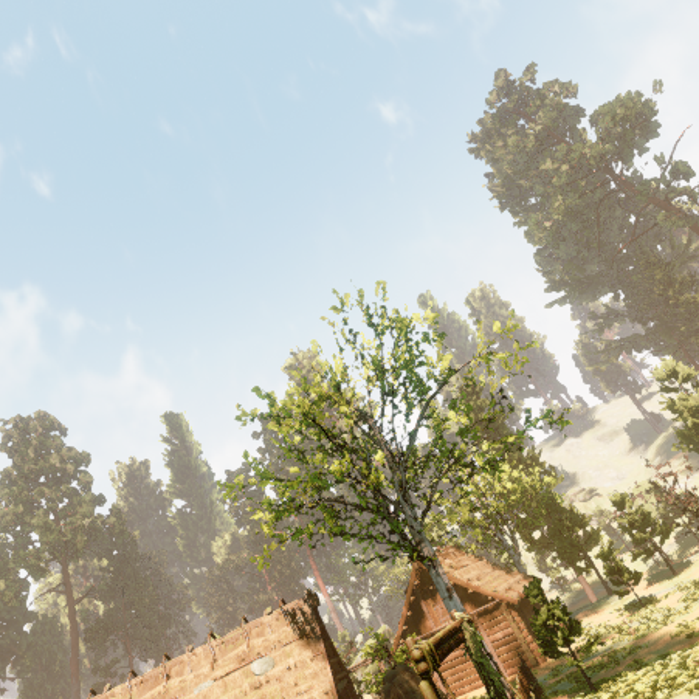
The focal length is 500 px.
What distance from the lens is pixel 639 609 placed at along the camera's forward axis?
28.6 metres

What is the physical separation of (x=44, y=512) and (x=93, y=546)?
12011 millimetres

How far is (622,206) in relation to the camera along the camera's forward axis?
73460mm

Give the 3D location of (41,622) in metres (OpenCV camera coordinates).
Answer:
(-46.21, 40.93, 69.50)

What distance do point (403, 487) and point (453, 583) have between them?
1454 centimetres

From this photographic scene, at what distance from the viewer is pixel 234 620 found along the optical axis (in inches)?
2899

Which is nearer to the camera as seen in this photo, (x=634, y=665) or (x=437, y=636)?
(x=437, y=636)

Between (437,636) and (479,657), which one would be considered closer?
(437,636)

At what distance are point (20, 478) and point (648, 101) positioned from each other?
97610 mm

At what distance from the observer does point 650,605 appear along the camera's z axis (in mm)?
27999

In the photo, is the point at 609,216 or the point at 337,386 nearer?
the point at 337,386

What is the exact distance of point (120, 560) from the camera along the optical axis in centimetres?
7070

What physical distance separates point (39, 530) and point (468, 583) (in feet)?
205

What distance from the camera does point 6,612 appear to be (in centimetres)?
6637

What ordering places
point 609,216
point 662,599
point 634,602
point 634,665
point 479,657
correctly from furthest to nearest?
point 609,216, point 634,602, point 662,599, point 634,665, point 479,657

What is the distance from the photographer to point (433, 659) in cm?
863

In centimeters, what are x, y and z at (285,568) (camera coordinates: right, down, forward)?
(-994, 3373, 7351)

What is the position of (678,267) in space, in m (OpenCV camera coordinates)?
(46.51, -11.28, 73.78)

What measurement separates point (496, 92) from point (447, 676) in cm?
8038

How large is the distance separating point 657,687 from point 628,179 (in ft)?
253

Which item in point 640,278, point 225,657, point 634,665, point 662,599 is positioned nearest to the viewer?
point 634,665

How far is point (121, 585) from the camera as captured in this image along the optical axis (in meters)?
67.4

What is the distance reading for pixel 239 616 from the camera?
73064 millimetres
